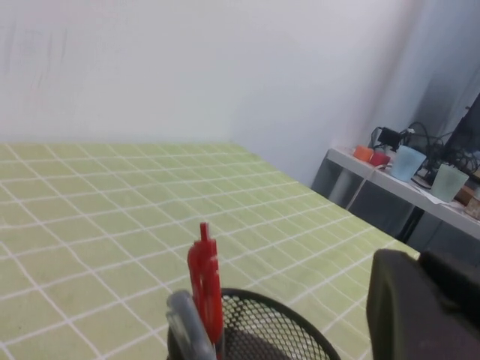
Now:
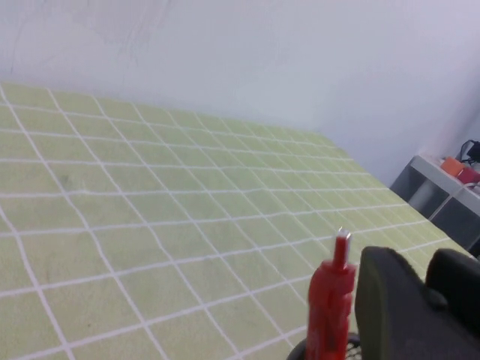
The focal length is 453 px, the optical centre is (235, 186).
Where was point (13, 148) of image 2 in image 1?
out of view
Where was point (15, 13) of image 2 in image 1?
out of view
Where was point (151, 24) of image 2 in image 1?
out of view
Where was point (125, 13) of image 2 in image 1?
out of view
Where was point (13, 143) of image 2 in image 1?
out of view
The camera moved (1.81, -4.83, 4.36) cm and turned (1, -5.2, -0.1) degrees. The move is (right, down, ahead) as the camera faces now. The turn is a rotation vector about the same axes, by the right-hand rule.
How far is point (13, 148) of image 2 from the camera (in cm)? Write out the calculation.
Same point in image 1: out of view, so can't triangulate
Depth ≈ 56.5 cm
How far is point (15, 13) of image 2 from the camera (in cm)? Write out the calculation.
Same point in image 1: out of view, so can't triangulate
Depth ≈ 60.9 cm
